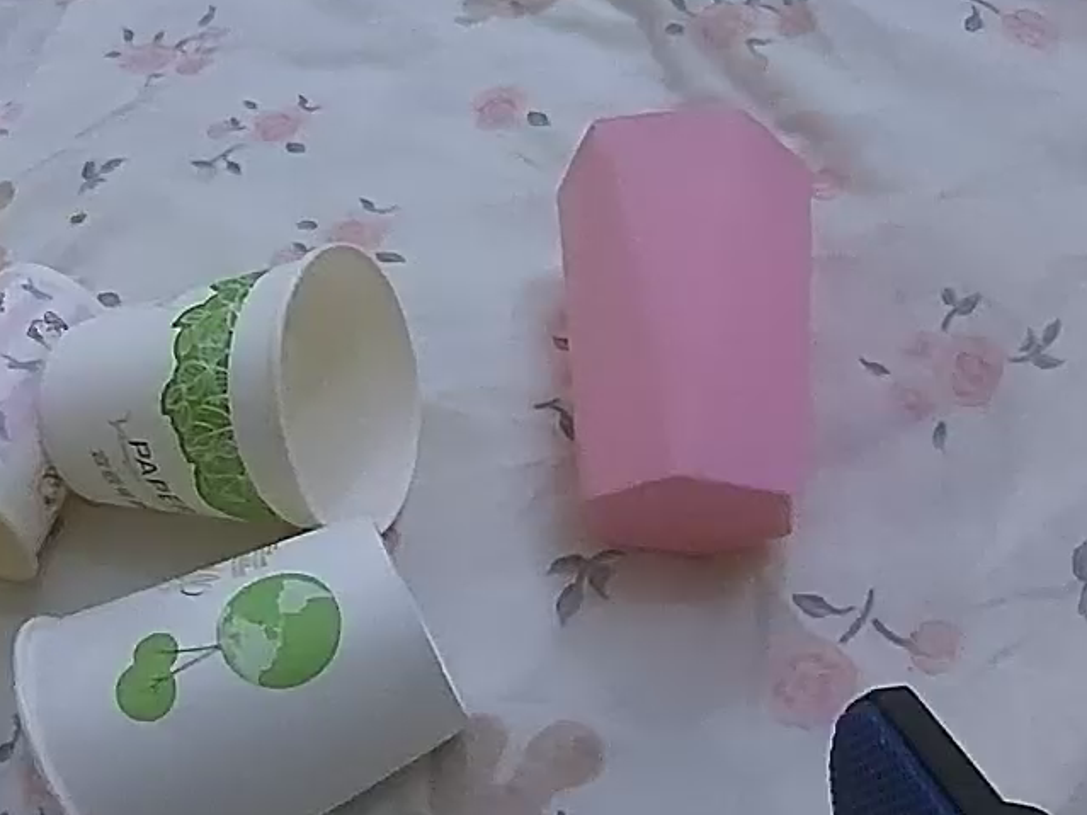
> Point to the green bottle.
can't see any green bottle
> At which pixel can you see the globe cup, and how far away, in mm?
(240, 701), 190 mm
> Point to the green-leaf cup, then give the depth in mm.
(240, 387), 223 mm
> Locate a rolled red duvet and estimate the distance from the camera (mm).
rolled red duvet not visible
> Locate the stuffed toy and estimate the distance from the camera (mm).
no stuffed toy in view
